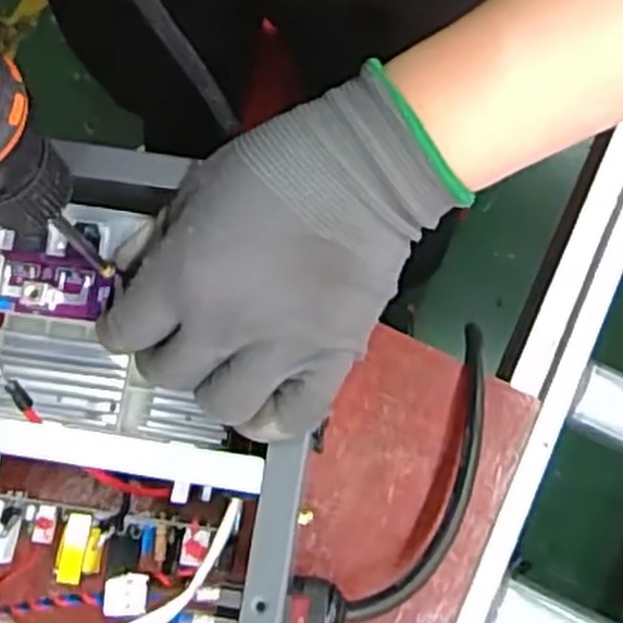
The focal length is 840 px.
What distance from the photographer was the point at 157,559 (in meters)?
0.409

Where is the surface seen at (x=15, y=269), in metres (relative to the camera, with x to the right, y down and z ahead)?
(-0.127, -0.019, 0.362)

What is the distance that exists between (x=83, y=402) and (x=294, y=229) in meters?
0.193

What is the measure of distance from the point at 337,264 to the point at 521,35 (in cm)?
10.0

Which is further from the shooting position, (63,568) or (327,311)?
(63,568)

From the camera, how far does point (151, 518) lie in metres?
0.415

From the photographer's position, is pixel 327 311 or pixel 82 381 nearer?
pixel 327 311

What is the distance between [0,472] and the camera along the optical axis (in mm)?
466

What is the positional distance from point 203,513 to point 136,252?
0.138 metres

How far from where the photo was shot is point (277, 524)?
0.319 m

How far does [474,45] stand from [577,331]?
0.307 meters

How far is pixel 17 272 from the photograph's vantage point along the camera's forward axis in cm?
36.2

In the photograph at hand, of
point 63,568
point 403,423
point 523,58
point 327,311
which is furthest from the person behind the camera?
point 403,423

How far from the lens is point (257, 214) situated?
29.0 cm

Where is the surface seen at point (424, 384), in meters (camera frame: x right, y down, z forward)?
(0.064, 0.041, 0.480)

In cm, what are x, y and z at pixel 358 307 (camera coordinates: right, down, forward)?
(1.7, -0.2, 31.0)

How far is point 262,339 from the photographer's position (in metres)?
0.298

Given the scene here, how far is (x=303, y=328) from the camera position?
0.299m

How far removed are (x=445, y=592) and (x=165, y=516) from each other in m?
0.160

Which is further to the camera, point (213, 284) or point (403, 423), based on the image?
point (403, 423)

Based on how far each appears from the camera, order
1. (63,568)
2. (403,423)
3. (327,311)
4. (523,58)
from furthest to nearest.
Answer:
(403,423) → (63,568) → (327,311) → (523,58)

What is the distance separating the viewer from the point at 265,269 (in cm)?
29.1

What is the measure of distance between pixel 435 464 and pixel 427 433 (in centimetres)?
1.8
